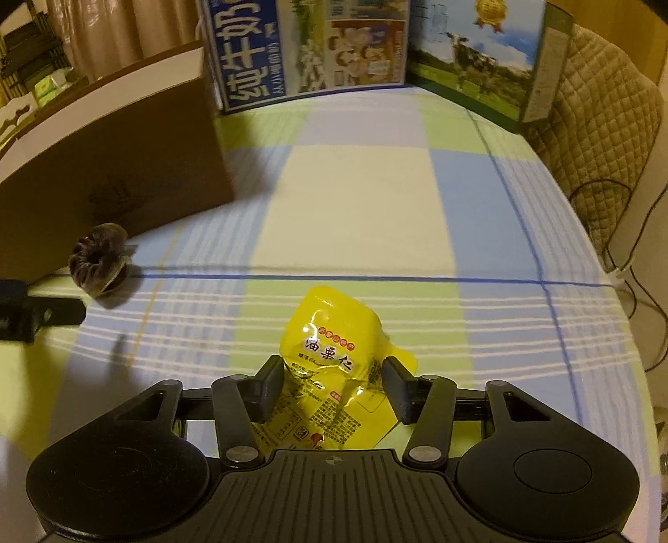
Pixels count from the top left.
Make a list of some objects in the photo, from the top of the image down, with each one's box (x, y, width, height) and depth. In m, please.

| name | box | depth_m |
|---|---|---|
| blue milk carton box | [199, 0, 210, 113] | 0.312 |
| dark velvet scrunchie | [68, 223, 61, 75] | 0.202 |
| yellow snack packet | [254, 286, 163, 168] | 0.135 |

